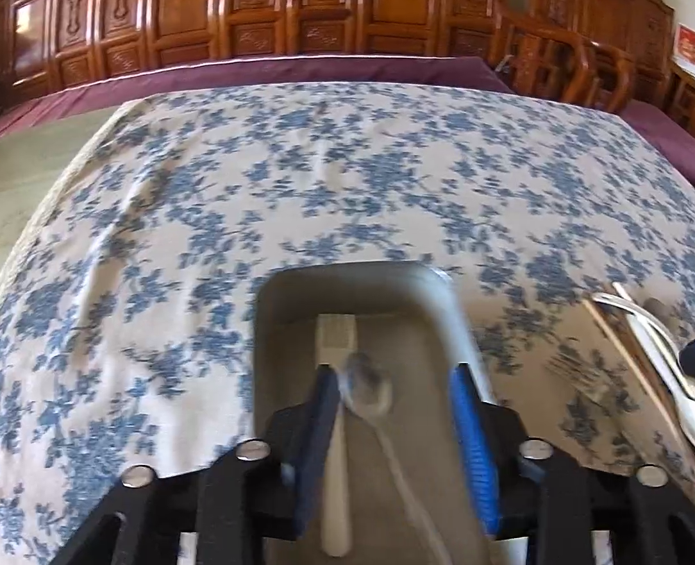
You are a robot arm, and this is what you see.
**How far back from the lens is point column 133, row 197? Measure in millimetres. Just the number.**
375

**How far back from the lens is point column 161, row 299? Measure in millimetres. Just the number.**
294

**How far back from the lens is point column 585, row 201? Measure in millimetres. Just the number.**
404

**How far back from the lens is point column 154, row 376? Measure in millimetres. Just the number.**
248

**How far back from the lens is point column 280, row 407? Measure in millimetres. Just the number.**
235

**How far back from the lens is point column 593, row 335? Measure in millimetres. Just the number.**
274

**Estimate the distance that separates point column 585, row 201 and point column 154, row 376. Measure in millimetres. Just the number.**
476

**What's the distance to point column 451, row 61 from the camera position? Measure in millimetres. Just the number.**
1072

